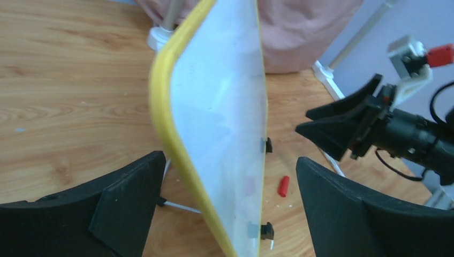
Does the TCP fall short of the red-ended marker at (282,188) after 4 centimetres along its heading?
yes
How far should I advance the hand so its fingertips are level with the whiteboard at (209,90)?
1.7 centimetres
Sideways move to line up with the red-ended marker at (282,188), please.
right: 8.8 centimetres
Side offset from my fingertips to the whiteboard at (209,90)?
left: 1.2 centimetres
